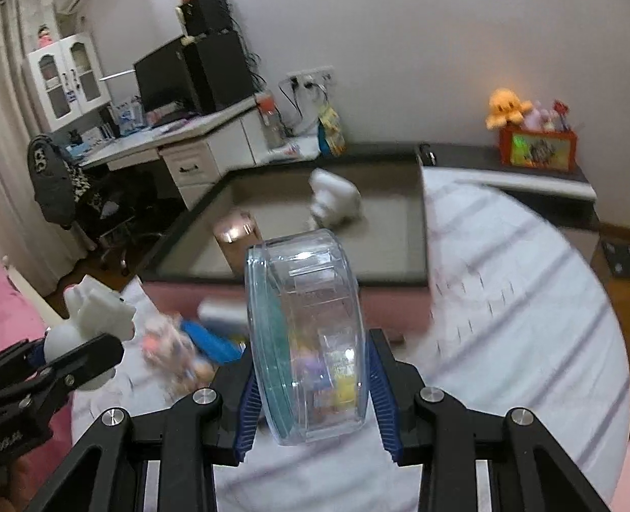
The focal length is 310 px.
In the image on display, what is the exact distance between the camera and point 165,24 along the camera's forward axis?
1324mm

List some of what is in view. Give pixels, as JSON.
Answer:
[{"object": "tray", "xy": [418, 236]}, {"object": "clear plastic case", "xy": [306, 343]}]

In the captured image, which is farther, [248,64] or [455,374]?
[248,64]

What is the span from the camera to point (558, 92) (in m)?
0.874

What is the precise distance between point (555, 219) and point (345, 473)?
1.159 metres

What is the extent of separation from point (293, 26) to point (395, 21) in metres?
0.468

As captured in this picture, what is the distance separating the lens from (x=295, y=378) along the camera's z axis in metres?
0.076

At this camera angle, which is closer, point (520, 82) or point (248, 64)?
point (520, 82)

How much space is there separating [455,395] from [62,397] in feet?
0.772

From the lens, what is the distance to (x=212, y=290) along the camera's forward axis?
0.263 m

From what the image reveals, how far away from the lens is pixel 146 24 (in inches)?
53.30

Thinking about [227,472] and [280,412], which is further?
[227,472]

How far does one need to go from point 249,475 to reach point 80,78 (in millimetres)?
2676

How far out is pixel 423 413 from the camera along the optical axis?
70mm

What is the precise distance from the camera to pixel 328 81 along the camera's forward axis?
129.6 cm

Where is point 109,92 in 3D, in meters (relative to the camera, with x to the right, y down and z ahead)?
(-1.624, -1.300, 1.837)

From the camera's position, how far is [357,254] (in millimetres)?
316

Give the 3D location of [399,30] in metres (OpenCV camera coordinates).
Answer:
(0.350, -0.935, 1.022)
